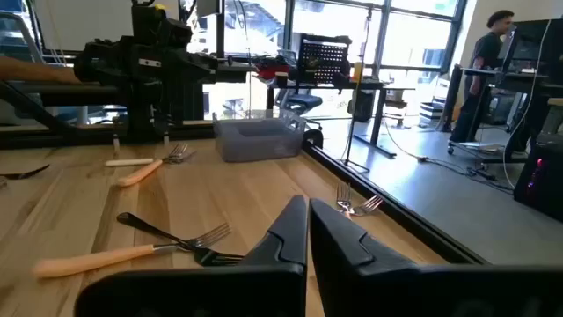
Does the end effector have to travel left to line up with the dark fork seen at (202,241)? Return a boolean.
true
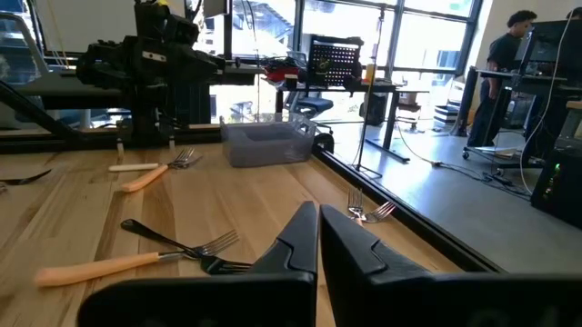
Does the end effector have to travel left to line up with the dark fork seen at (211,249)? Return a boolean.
true
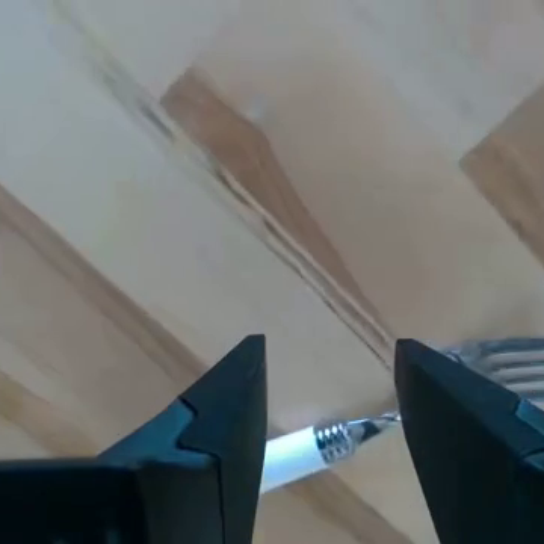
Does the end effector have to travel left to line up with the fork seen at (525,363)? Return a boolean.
false
